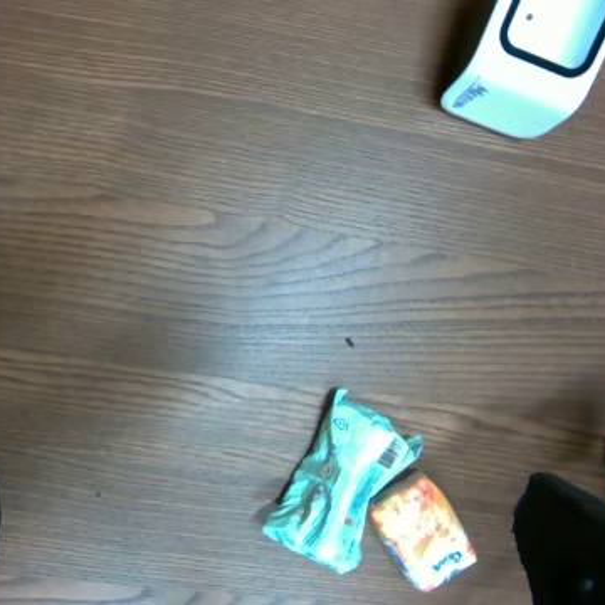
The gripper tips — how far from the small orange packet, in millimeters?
355
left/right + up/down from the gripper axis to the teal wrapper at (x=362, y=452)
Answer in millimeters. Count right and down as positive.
[79, 199]
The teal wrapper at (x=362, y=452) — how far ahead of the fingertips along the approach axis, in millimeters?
238
